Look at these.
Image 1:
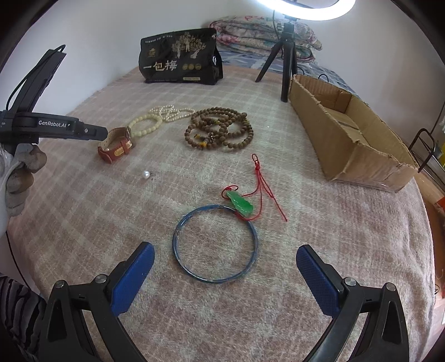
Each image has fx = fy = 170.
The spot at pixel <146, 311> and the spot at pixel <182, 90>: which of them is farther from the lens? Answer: In this photo, of the spot at pixel <146, 311> and the spot at pixel <182, 90>, the more distant one is the spot at pixel <182, 90>.
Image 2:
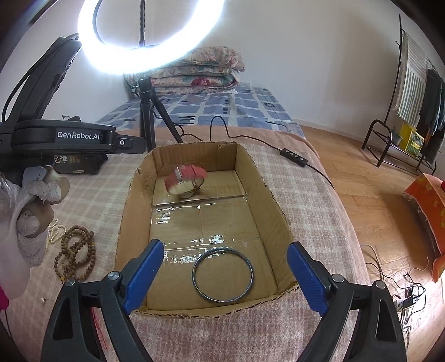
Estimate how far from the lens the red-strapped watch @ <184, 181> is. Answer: Seen from the camera, the red-strapped watch @ <184, 181> lies at a depth of 0.242 m.
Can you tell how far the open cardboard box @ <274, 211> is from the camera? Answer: The camera sees the open cardboard box @ <274, 211> at a depth of 0.193 m.
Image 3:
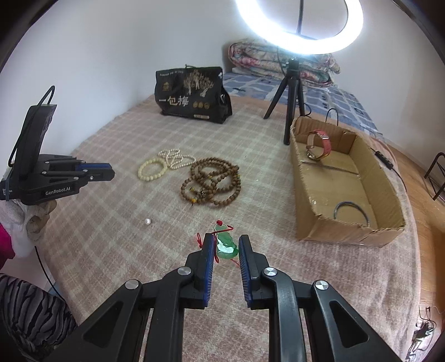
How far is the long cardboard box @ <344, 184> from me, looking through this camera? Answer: Measured from the camera, the long cardboard box @ <344, 184> is 0.260 m away.
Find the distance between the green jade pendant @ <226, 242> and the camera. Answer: In this image, the depth of the green jade pendant @ <226, 242> is roughly 0.124 m.
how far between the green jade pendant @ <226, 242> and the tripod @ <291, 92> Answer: Straight-line distance, the green jade pendant @ <226, 242> to the tripod @ <291, 92>: 0.351 m.
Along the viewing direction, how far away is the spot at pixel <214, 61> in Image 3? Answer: The depth of the spot at pixel <214, 61> in Image 3 is 0.884 m.
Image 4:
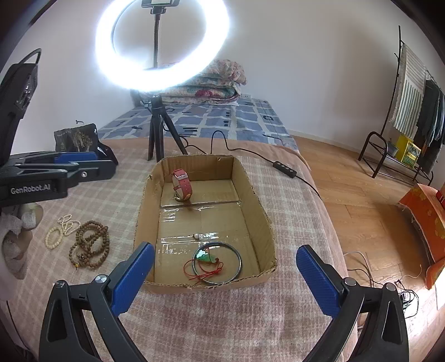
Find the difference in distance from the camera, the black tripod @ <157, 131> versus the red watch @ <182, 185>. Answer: Behind the red watch @ <182, 185>, at a greater camera distance, sits the black tripod @ <157, 131>, by 0.047 m.
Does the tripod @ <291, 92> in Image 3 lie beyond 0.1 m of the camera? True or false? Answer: true
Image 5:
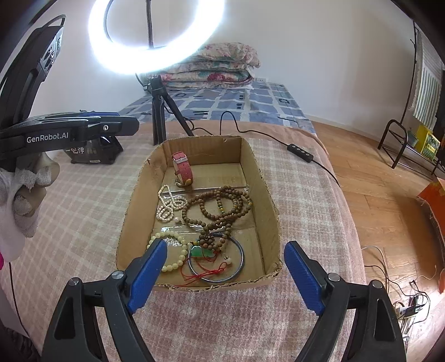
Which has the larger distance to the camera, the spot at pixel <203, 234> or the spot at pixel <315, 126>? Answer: Between the spot at pixel <315, 126> and the spot at pixel <203, 234>, the one that lies farther from the camera is the spot at pixel <315, 126>.
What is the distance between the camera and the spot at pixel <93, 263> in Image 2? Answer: Relative to the camera, the spot at pixel <93, 263> in Image 2 sits at a depth of 0.178 m.
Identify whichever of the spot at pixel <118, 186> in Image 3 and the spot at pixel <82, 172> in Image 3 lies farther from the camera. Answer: Comparing the spot at pixel <118, 186> in Image 3 with the spot at pixel <82, 172> in Image 3, the object at greater depth is the spot at pixel <118, 186> in Image 3.
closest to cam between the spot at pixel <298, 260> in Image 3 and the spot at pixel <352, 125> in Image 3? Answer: The nearer to the camera, of the spot at pixel <298, 260> in Image 3 and the spot at pixel <352, 125> in Image 3, is the spot at pixel <298, 260> in Image 3.
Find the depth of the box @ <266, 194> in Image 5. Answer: The box @ <266, 194> in Image 5 appears at a camera distance of 0.211 m.
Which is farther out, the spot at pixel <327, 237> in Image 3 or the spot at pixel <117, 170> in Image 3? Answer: When the spot at pixel <327, 237> in Image 3 and the spot at pixel <117, 170> in Image 3 are compared by camera distance, the farther is the spot at pixel <117, 170> in Image 3.
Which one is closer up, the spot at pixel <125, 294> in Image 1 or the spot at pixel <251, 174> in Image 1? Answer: Of the two, the spot at pixel <125, 294> in Image 1 and the spot at pixel <251, 174> in Image 1, the one nearest the camera is the spot at pixel <125, 294> in Image 1.
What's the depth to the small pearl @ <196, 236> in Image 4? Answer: Looking through the camera, the small pearl @ <196, 236> in Image 4 is about 0.270 m away.
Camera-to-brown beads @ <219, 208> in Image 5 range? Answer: The depth of the brown beads @ <219, 208> in Image 5 is 0.253 m.
